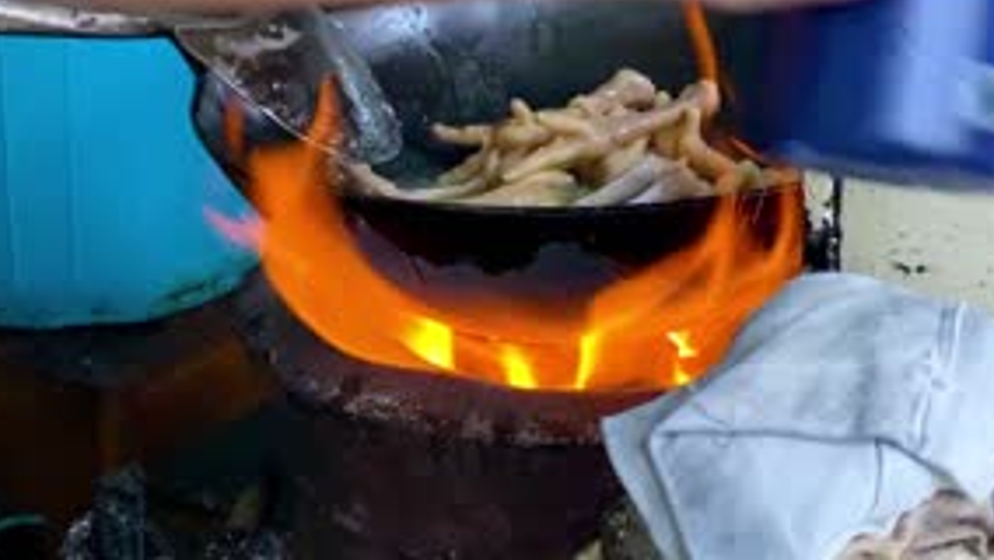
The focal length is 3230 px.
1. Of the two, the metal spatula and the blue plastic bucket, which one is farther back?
the blue plastic bucket
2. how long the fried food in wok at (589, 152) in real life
~0.24 meters
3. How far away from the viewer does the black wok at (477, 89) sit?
~1.83 meters
